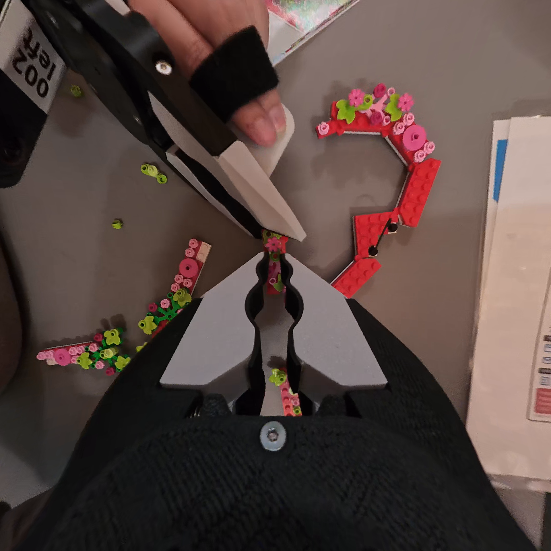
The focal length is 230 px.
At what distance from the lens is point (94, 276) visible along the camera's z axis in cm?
20.7

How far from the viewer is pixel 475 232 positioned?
177mm

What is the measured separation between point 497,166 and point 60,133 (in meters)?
0.345

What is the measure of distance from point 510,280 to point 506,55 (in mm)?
159

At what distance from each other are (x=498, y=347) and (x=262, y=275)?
20.4 cm

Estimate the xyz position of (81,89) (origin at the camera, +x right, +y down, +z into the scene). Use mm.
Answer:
(-156, -149, 185)

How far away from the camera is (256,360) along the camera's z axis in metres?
0.074

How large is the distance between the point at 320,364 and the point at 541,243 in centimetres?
21.9

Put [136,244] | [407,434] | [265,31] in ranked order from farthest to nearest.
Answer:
1. [136,244]
2. [265,31]
3. [407,434]

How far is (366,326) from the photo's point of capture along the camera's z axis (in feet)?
0.271

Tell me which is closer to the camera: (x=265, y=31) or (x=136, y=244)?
(x=265, y=31)

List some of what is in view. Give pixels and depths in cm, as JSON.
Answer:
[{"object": "grey table", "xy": [372, 59], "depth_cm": 16.8}, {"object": "big pink disc", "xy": [190, 268], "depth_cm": 18.8}]

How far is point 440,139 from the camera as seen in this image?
17.1cm

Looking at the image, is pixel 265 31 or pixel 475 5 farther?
pixel 475 5

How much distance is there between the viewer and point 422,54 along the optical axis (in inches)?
6.48

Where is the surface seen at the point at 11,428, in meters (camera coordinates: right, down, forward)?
(-0.268, 0.156, 0.235)

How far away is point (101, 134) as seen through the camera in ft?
0.623

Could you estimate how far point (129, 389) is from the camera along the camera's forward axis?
0.208 ft
